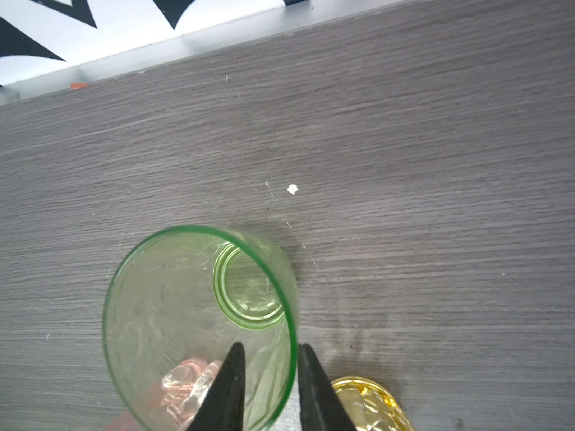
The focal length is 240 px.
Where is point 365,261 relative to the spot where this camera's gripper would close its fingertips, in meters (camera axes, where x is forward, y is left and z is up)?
(0.079, -0.059, 0.021)

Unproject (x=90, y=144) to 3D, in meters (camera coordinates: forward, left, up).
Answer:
(0.221, 0.187, 0.062)

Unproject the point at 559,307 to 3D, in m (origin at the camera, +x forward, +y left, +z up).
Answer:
(0.155, -0.166, -0.053)

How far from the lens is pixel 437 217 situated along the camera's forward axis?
16.8 cm

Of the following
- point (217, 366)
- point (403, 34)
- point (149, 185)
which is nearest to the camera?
point (217, 366)

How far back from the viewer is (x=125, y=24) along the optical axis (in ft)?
0.658

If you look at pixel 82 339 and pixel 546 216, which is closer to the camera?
pixel 546 216

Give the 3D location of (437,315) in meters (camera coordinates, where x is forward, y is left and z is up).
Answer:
(0.165, -0.100, -0.062)

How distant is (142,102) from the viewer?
213 mm

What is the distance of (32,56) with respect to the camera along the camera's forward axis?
0.221 m

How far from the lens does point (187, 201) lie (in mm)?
201

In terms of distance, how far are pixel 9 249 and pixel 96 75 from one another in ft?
0.612

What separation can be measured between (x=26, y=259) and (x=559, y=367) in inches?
17.08

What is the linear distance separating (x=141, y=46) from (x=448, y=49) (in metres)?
0.251

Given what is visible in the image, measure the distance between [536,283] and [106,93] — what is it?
1.193ft

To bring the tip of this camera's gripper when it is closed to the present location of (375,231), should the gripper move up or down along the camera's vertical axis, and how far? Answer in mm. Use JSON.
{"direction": "up", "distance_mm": 40}

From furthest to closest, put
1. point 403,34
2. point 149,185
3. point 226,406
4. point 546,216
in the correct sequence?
1. point 149,185
2. point 403,34
3. point 546,216
4. point 226,406

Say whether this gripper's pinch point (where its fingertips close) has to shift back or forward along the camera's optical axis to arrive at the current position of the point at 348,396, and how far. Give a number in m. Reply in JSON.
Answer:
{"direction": "forward", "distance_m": 0.072}

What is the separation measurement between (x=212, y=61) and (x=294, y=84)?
7.5cm

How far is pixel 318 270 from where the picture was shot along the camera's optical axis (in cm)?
17.9

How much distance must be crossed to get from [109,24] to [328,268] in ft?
0.863

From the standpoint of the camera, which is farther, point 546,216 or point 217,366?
point 546,216

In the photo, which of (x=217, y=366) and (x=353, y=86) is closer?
(x=217, y=366)

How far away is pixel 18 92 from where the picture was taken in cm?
24.0

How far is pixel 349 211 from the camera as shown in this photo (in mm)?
178

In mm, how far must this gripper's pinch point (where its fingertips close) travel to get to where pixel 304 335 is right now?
92

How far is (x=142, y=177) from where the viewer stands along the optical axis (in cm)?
21.0
